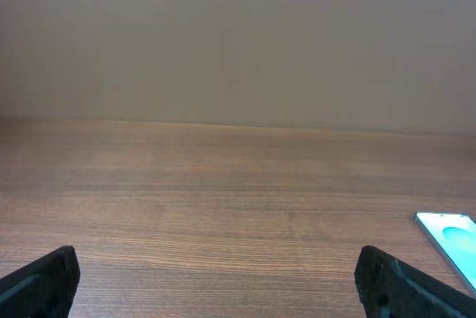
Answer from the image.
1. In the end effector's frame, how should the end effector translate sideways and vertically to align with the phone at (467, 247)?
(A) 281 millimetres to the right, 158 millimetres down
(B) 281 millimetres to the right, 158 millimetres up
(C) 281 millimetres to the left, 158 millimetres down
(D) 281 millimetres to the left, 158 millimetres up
A
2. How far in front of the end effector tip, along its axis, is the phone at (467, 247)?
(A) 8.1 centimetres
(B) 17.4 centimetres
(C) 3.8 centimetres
B
